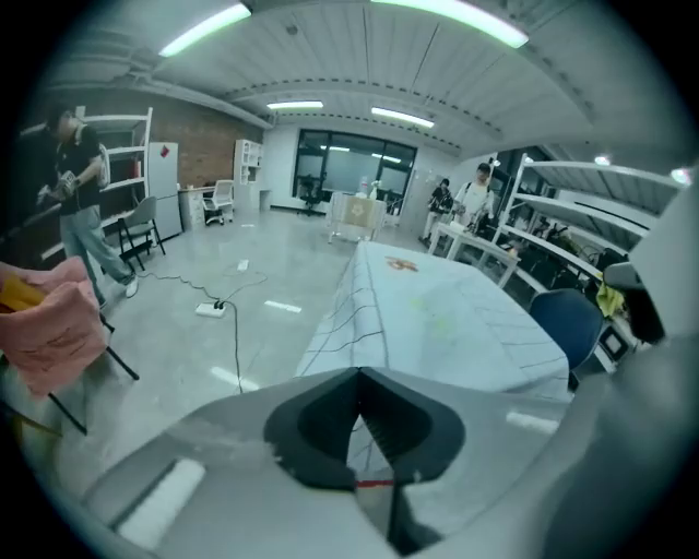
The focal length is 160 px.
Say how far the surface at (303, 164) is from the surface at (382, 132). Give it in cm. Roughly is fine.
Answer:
210
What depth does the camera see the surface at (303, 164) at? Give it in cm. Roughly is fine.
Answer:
358
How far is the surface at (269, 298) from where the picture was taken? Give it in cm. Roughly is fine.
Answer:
106
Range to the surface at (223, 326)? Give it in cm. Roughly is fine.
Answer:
77
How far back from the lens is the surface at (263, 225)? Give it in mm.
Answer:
2518
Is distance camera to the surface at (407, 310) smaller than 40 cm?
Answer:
Yes.
